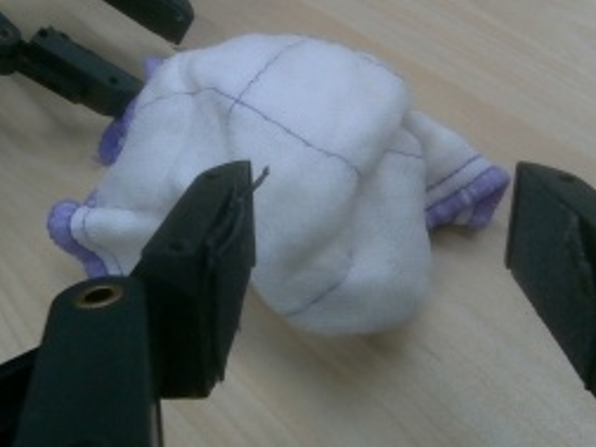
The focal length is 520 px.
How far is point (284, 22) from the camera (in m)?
0.247
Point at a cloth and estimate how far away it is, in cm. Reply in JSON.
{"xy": [287, 173], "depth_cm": 12.1}
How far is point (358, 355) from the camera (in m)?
0.150
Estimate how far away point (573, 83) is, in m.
0.210
